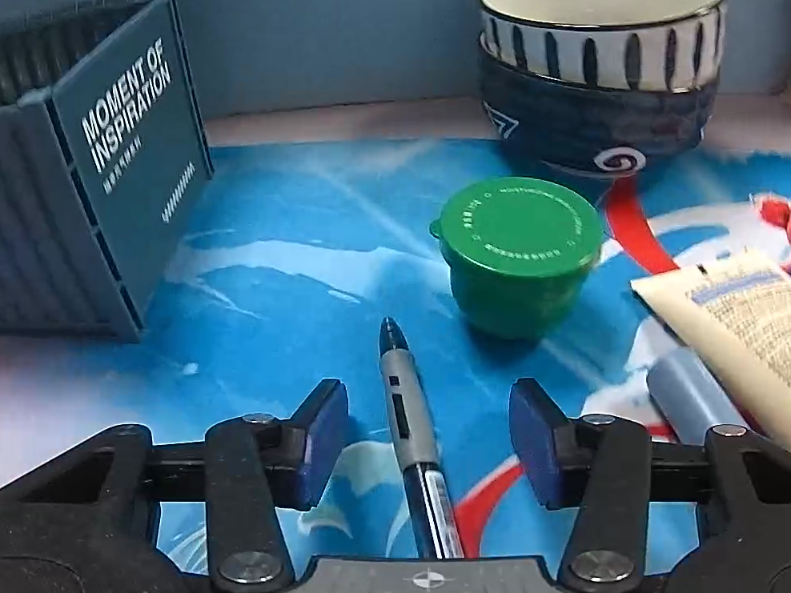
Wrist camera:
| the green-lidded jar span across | 4.6 centimetres |
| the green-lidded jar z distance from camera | 16.6 centimetres |
